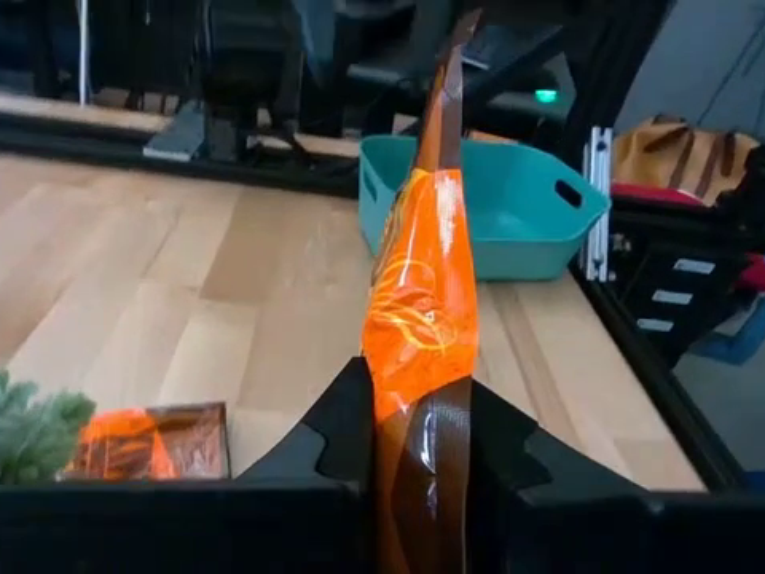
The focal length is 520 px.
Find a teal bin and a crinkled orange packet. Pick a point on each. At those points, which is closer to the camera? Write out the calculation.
Teal bin: at (536, 206), depth ≈ 52.1 cm
Crinkled orange packet: at (419, 335), depth ≈ 7.9 cm
Comparison: 7.9 < 52.1
Closer to the camera: crinkled orange packet
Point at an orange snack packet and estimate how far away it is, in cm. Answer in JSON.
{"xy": [139, 444], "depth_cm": 25.5}
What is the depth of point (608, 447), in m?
0.319
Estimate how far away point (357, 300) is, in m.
0.408
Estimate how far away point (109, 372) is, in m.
0.314
